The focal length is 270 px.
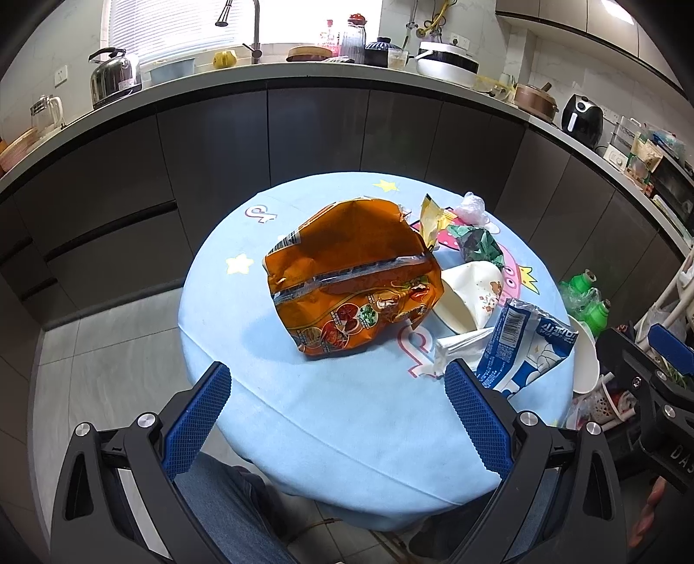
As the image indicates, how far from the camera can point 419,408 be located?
0.22 m

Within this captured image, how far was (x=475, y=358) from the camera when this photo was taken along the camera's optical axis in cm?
24.2

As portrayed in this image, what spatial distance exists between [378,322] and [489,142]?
130.9 cm

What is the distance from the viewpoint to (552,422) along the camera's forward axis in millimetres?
198

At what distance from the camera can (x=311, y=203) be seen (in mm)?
423

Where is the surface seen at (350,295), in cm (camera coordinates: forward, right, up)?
(24.6, 0.9, -0.3)

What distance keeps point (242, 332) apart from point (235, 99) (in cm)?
70.6

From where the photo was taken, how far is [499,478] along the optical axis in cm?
16.7

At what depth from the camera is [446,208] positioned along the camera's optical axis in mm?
455

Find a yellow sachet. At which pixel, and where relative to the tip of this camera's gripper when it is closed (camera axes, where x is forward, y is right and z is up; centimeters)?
(433, 219), offset (16.7, 11.2, 12.2)

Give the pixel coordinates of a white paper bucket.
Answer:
(585,355)

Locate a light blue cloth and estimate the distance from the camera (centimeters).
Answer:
(329, 416), 20.7 centimeters

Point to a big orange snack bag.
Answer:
(351, 277)

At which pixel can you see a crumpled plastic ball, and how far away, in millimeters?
(472, 203), 407 millimeters

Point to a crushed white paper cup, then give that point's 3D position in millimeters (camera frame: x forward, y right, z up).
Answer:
[469, 295], at (260, 136, -4)

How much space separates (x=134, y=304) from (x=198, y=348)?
40.96 inches

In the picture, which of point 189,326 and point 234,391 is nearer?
point 234,391

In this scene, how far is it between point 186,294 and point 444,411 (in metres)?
0.30

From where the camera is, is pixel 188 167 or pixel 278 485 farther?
pixel 188 167

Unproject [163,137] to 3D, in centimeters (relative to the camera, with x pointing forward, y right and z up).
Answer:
(55.5, -52.0, 45.2)

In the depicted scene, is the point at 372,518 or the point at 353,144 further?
the point at 353,144

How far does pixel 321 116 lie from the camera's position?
721 mm

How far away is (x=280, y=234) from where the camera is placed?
1.192 feet
